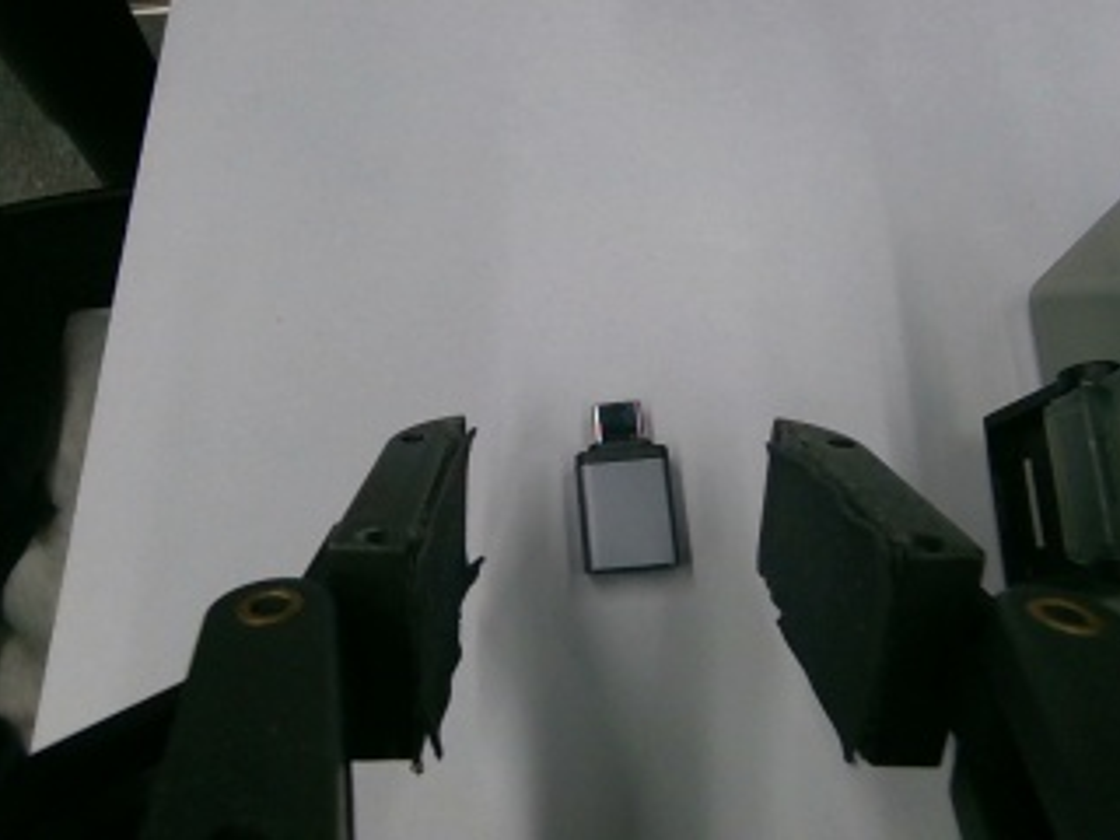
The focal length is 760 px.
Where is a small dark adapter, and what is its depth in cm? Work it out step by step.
Pixel: (628, 505)
Opposite edges: (617, 402), (633, 569)
Size in the image = sqrt((633 - 617)^2 + (569 - 402)^2) = 168 px
Actual size ≈ 2.7 cm
Depth = focal length * actual size / size in the image = 760 * 2.7 / 168 = 12.2 cm
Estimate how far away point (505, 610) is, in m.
0.117
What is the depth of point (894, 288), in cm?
12.7
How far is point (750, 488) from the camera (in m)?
0.119
